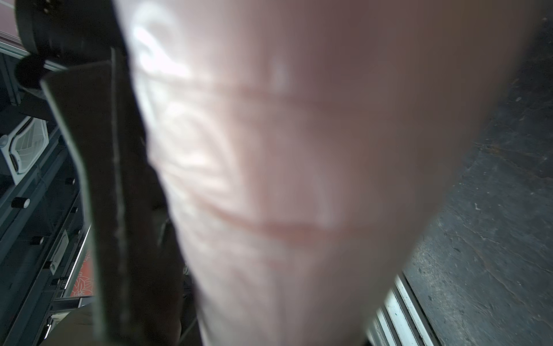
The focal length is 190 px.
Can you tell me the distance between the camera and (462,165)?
24.9cm

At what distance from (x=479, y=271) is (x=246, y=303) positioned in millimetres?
302

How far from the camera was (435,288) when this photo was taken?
245 mm

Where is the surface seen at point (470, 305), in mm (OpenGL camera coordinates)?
(224, -145, -219)

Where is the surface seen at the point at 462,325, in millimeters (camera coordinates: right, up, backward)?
(217, -169, -221)

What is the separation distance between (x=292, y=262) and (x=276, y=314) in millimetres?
16

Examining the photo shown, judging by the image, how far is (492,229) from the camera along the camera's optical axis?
21.7 centimetres

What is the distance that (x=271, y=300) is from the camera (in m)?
0.053

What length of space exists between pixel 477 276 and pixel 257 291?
301mm

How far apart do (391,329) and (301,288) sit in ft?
1.094

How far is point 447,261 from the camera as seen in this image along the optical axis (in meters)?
0.242

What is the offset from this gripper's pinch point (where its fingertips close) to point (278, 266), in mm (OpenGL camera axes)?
(1, 26, 44)

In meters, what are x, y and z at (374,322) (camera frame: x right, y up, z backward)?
(0.155, -0.220, -0.294)

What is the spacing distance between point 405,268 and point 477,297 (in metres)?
0.071

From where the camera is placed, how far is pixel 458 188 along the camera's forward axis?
0.248m

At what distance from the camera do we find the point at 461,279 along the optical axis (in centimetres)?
22.9

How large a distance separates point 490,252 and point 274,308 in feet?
0.969

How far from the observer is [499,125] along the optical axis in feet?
0.751

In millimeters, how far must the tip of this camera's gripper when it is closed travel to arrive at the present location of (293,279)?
49

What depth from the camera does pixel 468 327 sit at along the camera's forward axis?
21.7 cm
